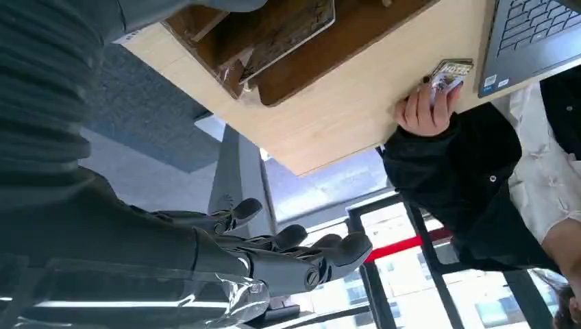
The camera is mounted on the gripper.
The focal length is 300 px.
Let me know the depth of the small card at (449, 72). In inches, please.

17.6 in

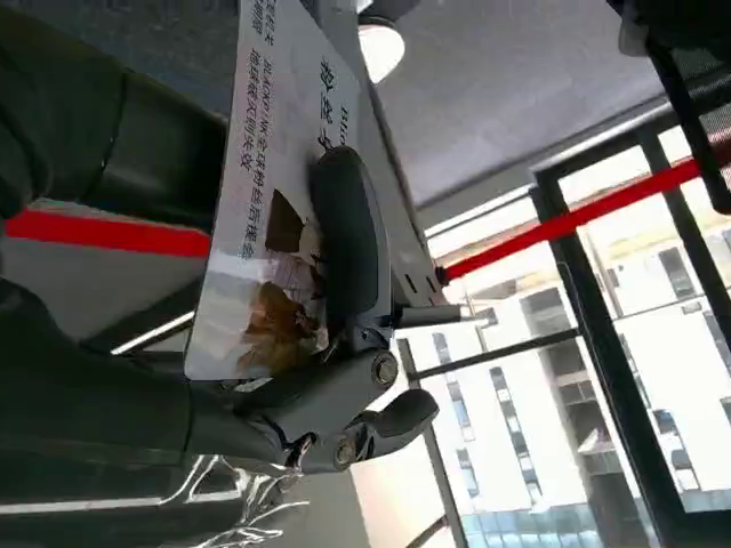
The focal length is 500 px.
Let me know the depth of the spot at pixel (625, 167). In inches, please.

134.6 in

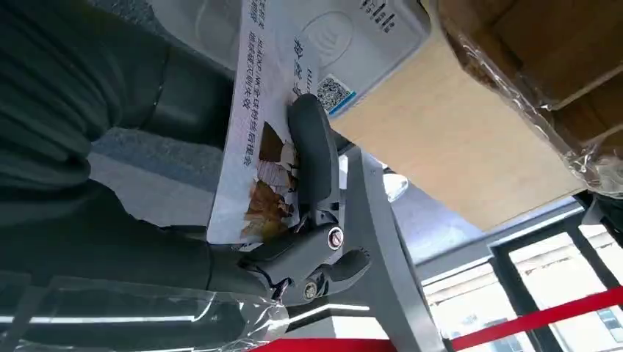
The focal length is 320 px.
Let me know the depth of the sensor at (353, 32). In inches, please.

6.5 in

